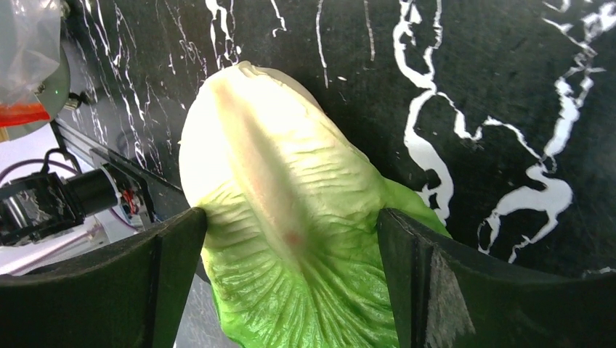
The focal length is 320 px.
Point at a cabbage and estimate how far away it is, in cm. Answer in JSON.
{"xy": [291, 192], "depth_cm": 13.7}
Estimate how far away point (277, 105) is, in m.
0.13
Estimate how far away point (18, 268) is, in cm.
63.2
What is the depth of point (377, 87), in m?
0.14
